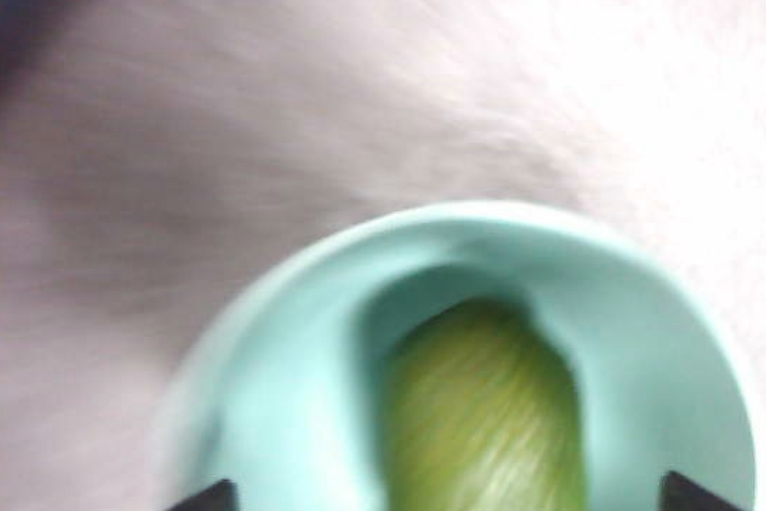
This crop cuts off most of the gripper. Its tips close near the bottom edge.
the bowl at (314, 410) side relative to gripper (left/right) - Left.
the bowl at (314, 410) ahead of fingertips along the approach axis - 4.7 cm.
